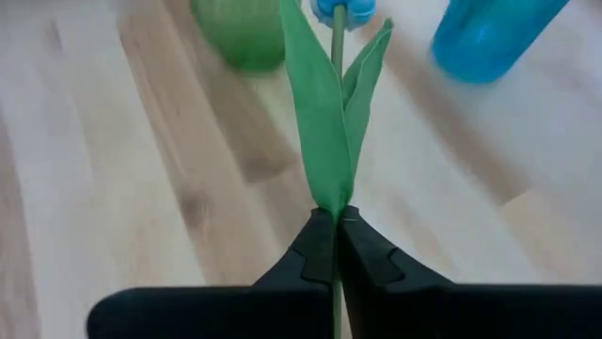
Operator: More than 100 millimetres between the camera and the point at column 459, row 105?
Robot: Yes.
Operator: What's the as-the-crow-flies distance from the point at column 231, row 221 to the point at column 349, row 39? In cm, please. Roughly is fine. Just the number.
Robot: 17
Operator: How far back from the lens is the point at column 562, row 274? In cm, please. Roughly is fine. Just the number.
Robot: 17
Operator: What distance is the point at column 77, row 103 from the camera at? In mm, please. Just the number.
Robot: 222
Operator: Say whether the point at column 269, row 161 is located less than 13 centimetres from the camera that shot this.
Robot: No.
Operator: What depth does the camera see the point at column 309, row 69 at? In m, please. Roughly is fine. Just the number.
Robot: 0.11
